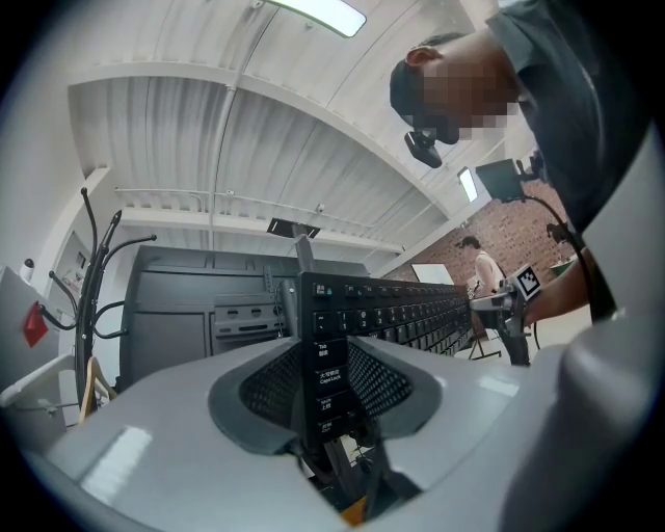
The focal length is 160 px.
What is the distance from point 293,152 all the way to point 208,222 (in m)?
1.257

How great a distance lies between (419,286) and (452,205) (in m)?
4.139

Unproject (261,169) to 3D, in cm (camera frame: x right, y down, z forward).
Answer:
(-71.7, -99.1, 141.7)

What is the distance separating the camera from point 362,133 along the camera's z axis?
113.0 centimetres

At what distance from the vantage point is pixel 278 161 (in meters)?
1.405

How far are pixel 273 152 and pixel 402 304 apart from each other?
1.744m

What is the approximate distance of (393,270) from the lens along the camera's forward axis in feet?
14.490

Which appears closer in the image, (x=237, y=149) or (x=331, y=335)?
(x=331, y=335)

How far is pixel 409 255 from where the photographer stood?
13.221ft

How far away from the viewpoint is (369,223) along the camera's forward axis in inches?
111.90

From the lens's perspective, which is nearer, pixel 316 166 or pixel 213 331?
pixel 213 331

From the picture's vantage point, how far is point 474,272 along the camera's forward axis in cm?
274.6

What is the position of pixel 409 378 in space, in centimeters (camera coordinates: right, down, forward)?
(3.4, 4.8, 5.3)

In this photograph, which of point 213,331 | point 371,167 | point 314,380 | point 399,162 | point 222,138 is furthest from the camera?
point 371,167

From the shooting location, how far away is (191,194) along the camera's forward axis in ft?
4.330

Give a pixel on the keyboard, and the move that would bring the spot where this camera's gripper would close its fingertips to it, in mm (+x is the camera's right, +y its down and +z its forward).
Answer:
(400, 310), offset (55, -12, 20)

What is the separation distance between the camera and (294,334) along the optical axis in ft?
1.343

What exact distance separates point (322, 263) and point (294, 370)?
0.758 meters
